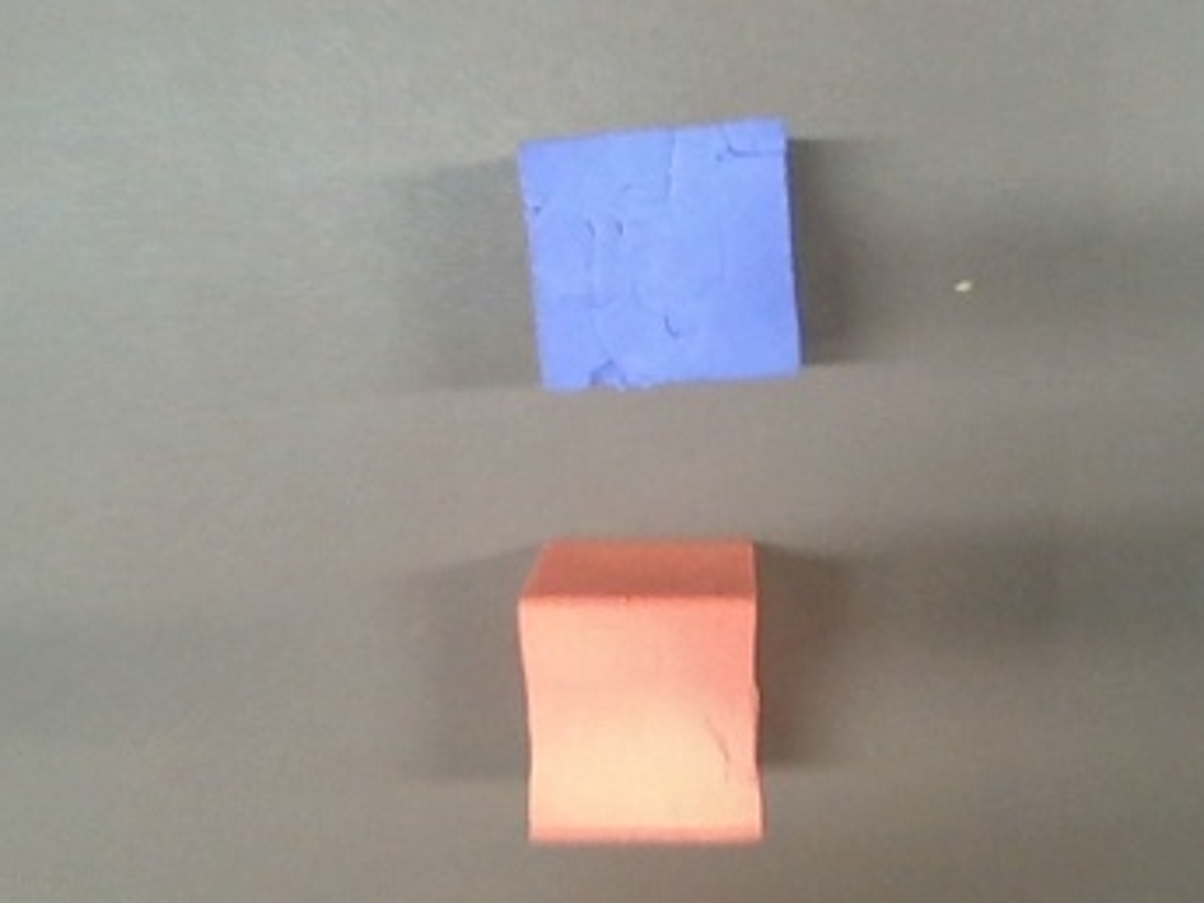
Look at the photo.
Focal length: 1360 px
<question>Hey, can you tell me if the purple-blue cube at (656, 229) is narrower than 3.1 inches? Format: JSON</question>
<answer>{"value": true}</answer>
<question>To get the purple-blue cube at (656, 229) onto the orange block at (631, 624), is the required image direction down or up? Format: JSON</question>
<answer>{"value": "down"}</answer>
